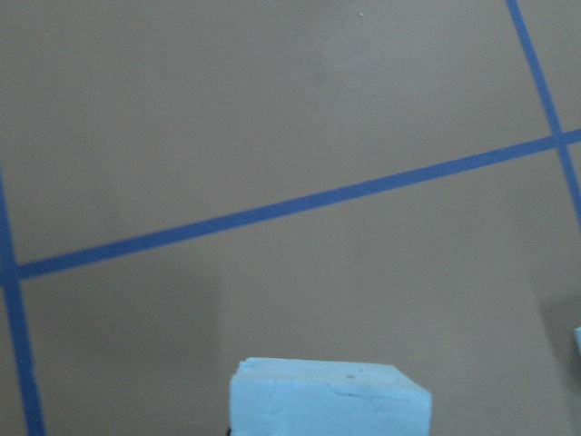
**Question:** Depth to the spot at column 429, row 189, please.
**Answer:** around 12.1 in

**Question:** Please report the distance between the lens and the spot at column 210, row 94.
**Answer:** around 11.5 in

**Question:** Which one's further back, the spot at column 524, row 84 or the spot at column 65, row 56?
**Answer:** the spot at column 524, row 84

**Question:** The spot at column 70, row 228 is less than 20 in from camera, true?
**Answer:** yes

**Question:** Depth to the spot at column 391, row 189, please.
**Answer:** around 11.9 in

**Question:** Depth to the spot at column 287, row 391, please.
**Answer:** around 4.9 in

